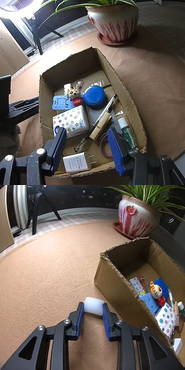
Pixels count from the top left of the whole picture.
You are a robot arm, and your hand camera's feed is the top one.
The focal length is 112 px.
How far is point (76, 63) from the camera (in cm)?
28.8
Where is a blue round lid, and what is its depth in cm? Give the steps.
Location: (94, 97)
Edge pixels: (83, 95), (105, 95)
Size in the image = 105 − 83 = 22 px
Real size ≈ 5.0 cm
Distance = focal length × real size ÷ size in the image = 112 × 5.0 ÷ 22 = 25.5 cm
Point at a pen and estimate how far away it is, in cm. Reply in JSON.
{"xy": [103, 113], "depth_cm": 22.4}
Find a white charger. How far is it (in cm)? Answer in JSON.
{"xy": [77, 162], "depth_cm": 18.2}
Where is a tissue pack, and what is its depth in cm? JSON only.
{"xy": [71, 122], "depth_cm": 21.8}
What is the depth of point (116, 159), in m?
0.078
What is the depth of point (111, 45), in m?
0.334
